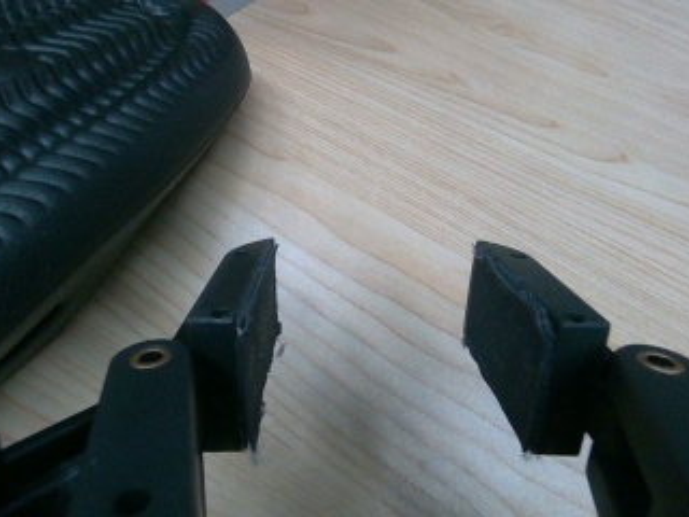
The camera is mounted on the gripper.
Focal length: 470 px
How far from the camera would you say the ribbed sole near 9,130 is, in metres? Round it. approx. 0.10 m
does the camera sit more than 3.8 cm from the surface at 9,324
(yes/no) yes
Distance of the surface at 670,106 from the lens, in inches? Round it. approx. 9 in
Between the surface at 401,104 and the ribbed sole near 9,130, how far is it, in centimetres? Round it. approx. 15 cm
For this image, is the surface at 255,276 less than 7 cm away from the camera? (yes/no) no
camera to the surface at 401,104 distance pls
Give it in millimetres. approx. 207 mm
